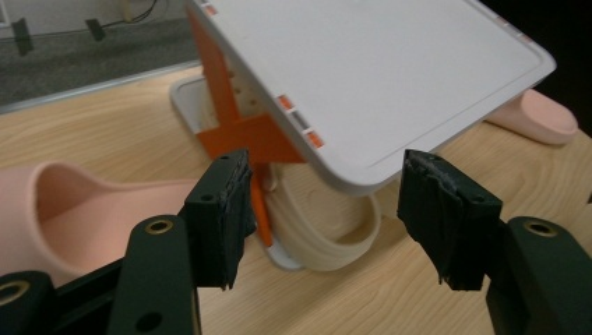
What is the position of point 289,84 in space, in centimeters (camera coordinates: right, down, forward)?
(-0.4, -4.6, 16.8)

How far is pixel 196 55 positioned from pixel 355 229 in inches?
50.96

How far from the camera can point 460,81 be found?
0.678 ft

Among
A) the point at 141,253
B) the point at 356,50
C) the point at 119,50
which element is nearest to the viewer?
the point at 141,253

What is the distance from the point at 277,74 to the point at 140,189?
0.173m

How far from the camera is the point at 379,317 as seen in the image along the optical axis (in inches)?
10.93

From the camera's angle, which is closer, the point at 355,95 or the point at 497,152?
the point at 355,95

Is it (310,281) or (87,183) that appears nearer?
(87,183)

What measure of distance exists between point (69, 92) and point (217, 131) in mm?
1156

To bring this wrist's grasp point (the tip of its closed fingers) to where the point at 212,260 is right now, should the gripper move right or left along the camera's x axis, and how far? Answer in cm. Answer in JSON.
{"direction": "left", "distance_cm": 3.0}

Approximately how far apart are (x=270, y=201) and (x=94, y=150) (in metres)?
0.193

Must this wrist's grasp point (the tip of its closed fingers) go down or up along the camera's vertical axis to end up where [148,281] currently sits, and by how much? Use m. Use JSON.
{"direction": "down", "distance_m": 0.019}

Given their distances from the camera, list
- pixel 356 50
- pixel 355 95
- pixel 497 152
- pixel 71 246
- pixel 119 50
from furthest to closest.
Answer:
1. pixel 119 50
2. pixel 497 152
3. pixel 71 246
4. pixel 356 50
5. pixel 355 95

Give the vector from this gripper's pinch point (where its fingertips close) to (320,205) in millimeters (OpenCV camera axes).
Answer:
(12, 33, 167)

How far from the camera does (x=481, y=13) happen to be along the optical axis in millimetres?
271

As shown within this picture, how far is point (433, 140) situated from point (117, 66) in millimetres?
1363

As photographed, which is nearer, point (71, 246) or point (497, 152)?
point (71, 246)

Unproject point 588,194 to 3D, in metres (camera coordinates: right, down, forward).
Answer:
(0.414, 0.038, 0.426)

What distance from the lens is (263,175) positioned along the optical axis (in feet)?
0.825

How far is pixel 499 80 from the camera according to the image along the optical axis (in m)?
0.218

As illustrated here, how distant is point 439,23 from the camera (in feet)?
0.804

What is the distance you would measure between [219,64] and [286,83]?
0.057 m

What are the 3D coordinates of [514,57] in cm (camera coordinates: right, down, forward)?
(17.4, -8.8, 24.0)

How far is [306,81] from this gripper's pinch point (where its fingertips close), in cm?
8.0

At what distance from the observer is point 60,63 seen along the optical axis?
115.8 cm

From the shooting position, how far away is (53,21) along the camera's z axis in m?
1.254

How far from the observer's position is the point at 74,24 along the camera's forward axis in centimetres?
127.6
